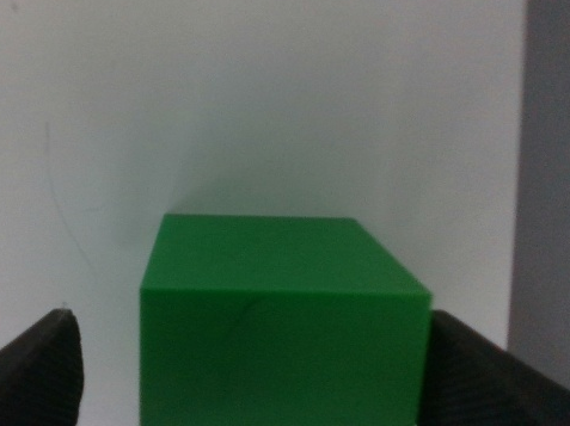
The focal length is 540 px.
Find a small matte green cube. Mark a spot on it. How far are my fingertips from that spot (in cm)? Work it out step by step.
Where the fingertips would meet: pixel (241, 359), depth: about 11.9 cm
Small matte green cube: pixel (282, 319), depth: about 9.4 cm
Forward = object depth - fingertip depth = 9.4 - 11.9 = -2.5 cm
Right of the fingertips: about 0.6 cm
Down from the fingertips: about -1.4 cm
Distance = sqrt(forward^2 + right^2 + down^2) = sqrt((-2.5)^2 + 0.6^2 + (-1.4)^2) = 2.9 cm
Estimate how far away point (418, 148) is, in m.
0.134
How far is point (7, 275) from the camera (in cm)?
14.1
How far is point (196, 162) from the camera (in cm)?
13.4
